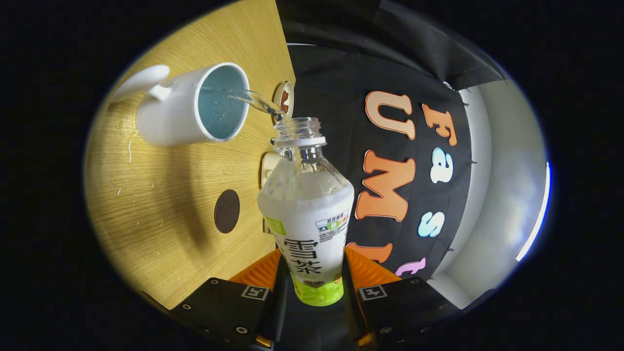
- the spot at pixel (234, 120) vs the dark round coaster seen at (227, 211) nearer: The spot at pixel (234, 120).
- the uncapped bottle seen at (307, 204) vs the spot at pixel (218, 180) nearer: The uncapped bottle seen at (307, 204).
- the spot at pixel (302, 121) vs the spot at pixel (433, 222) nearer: The spot at pixel (302, 121).
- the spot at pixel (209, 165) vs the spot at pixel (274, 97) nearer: The spot at pixel (209, 165).
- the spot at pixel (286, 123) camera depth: 84 millimeters.
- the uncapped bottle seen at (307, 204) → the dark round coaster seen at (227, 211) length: 317 millimeters.
